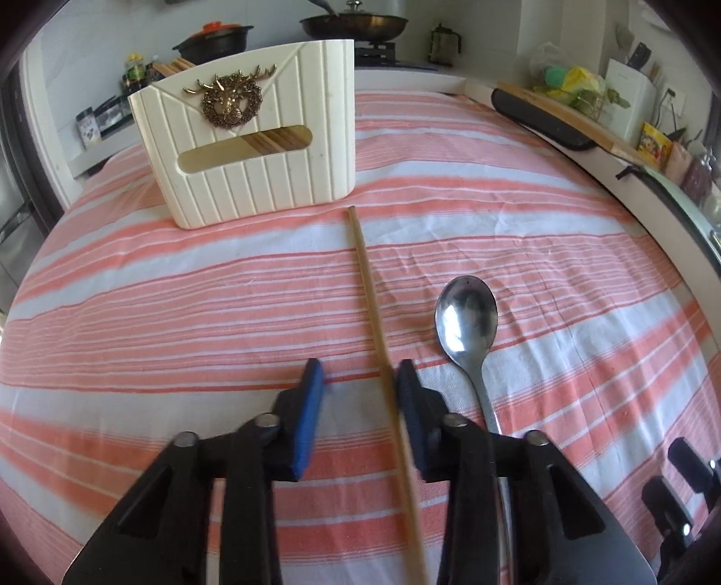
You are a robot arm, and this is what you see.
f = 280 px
nearer the camera, point (295, 306) or point (143, 160): point (295, 306)
Distance (point (206, 382), point (346, 340)) (inches): 2.9
nearest to cam (point (414, 385)|point (346, 340)): point (414, 385)
